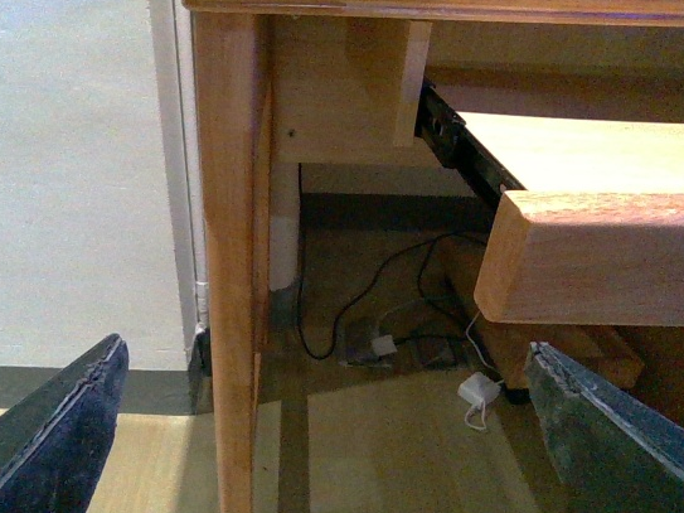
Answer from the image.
> Compute the x-y correction (tool frame, no approach) needed to point the gripper at the wooden desk leg. Reply in plain English.
Correction is 0.040 m to the left and 0.028 m up.
> How far forward of the tool tip is the wooden desk leg, along the tool axis? Reply in plain English.
0.255 m or so.
